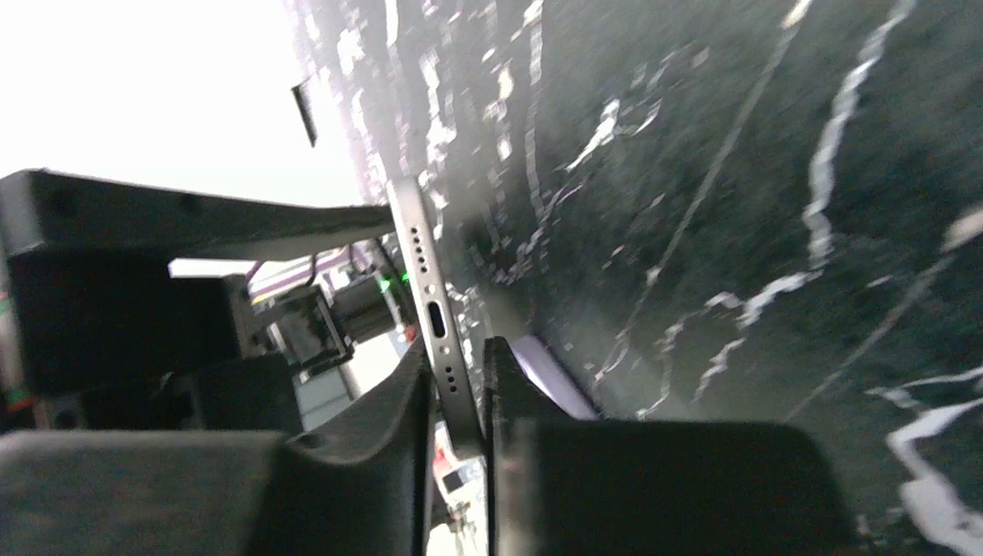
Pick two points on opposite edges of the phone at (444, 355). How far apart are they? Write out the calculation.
Real span ~ 6.5 cm
Edges: (402, 179), (469, 457)
Span in pixels = sqrt((469 - 402)**2 + (457 - 179)**2) = 286 px
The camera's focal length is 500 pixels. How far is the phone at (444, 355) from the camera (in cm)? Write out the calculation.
Depth = focal length * real span / span in pixels = 500 * 6.5 / 286 = 11.4 cm
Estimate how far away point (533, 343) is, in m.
0.209
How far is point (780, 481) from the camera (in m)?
0.032
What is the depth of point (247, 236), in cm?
16.6
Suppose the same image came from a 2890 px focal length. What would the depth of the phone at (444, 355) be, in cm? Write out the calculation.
Depth = focal length * real span / span in pixels = 2890 * 6.5 / 286 = 65.7 cm
